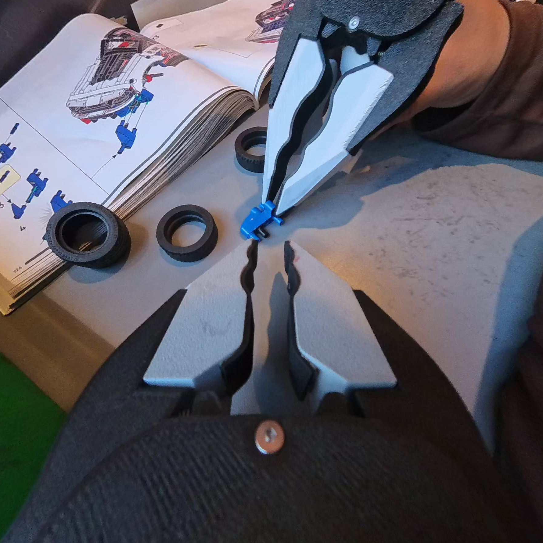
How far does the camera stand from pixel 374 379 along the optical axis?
2.56 inches

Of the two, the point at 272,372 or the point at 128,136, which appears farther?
the point at 128,136

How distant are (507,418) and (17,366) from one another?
0.29 m

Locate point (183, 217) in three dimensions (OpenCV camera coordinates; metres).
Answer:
(-0.067, -0.042, 0.189)

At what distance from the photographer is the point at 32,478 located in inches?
3.50

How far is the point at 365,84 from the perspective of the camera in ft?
0.43

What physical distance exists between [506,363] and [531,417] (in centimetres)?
3.3

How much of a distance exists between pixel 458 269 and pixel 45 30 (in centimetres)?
43.8

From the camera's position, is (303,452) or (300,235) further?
(300,235)

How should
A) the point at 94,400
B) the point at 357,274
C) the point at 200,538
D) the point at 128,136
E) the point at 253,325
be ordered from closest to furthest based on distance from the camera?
the point at 200,538
the point at 94,400
the point at 253,325
the point at 357,274
the point at 128,136

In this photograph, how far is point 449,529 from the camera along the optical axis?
40mm

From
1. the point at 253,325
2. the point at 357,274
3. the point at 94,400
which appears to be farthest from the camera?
the point at 357,274

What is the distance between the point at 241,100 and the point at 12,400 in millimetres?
260

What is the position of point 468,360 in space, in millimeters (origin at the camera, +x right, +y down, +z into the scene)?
(120, 53, 150)

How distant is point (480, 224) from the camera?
0.19 m

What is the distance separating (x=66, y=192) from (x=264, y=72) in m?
0.20

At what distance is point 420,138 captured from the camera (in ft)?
0.73

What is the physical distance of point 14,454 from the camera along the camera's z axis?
0.09m

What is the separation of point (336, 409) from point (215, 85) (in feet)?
0.82

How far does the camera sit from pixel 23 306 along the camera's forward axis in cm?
17.3

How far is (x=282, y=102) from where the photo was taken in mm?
158

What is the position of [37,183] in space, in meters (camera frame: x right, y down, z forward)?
(-0.186, -0.071, 0.195)
